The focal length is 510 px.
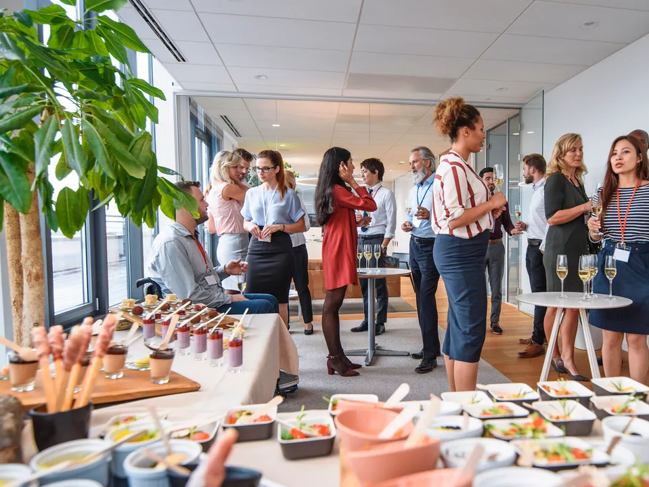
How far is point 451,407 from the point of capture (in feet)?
3.39

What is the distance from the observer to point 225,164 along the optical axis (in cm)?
398

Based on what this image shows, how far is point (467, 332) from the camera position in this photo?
2.38 meters

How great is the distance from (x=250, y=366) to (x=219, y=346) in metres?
0.12

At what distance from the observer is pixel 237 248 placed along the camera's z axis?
13.5 feet

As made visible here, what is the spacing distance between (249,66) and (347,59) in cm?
100

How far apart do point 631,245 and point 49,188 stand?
9.14 ft

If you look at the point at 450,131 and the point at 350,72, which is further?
the point at 350,72

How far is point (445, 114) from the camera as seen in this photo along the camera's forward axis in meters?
2.49

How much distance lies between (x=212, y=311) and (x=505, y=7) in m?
2.88

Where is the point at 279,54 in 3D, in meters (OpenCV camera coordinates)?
(-0.37, -1.70, 4.69)

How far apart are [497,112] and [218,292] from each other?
15.5 ft

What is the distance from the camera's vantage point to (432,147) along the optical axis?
8804mm

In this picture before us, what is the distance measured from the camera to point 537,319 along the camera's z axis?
14.0ft

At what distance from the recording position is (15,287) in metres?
1.78

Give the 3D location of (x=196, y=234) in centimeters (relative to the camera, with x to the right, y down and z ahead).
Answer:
(-72, -5, 311)

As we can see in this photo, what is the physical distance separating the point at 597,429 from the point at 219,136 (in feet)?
22.8

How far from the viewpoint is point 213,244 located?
749 centimetres

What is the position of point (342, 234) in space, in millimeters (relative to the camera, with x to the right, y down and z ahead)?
(148, -61, 3611)

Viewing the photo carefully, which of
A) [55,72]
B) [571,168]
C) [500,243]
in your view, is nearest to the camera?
[55,72]

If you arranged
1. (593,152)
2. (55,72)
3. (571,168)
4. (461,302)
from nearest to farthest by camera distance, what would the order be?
(55,72) < (461,302) < (571,168) < (593,152)

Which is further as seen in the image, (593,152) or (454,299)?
(593,152)
